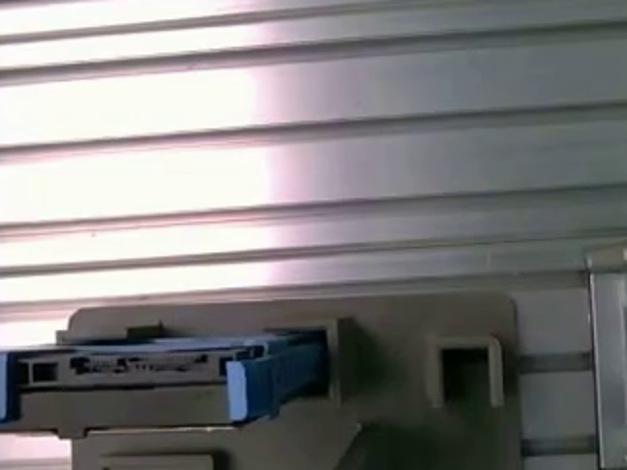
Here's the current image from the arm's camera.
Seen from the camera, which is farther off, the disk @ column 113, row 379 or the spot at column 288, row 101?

the spot at column 288, row 101

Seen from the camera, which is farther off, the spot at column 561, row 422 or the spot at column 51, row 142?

the spot at column 51, row 142

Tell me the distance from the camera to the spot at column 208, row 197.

about 0.39 m

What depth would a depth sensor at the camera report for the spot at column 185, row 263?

about 0.39 m

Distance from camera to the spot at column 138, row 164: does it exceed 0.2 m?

yes

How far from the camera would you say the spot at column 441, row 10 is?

about 0.38 m

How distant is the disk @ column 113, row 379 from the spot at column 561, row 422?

about 0.22 m

